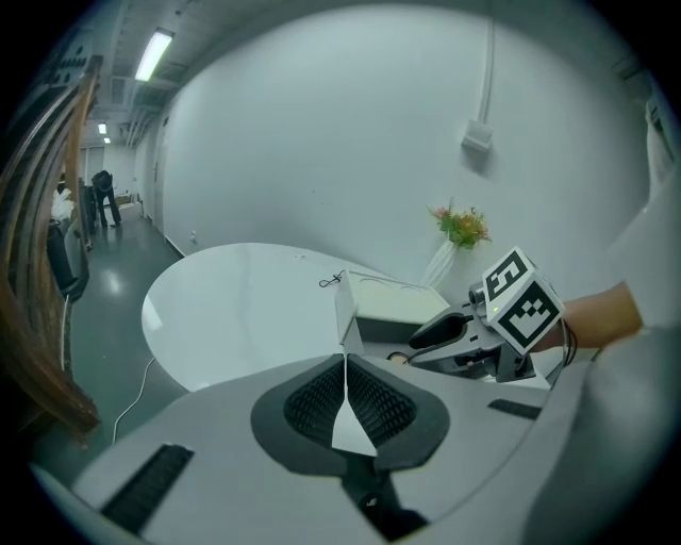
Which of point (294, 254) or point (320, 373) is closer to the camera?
point (320, 373)

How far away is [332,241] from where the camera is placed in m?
0.653

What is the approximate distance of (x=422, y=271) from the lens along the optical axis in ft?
1.823

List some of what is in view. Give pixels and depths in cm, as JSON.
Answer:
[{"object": "box", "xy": [388, 321], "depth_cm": 25.5}]

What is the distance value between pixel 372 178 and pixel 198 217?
1421 mm

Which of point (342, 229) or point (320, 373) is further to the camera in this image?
point (342, 229)

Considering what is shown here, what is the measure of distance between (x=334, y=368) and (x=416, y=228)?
544 mm

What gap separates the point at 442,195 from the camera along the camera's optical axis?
0.452 metres

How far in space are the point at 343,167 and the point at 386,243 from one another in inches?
13.07

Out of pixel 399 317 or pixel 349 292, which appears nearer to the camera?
pixel 399 317

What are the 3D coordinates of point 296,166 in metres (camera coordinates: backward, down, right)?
(-0.604, -0.466, -0.205)

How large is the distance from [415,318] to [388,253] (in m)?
0.350

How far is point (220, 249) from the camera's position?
0.425 metres

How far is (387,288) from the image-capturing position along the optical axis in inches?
13.78

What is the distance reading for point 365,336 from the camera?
26.7 cm

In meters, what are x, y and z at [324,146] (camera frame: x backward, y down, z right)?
(-0.536, -0.507, -0.079)

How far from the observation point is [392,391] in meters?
0.064

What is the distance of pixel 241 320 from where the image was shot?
0.807 ft
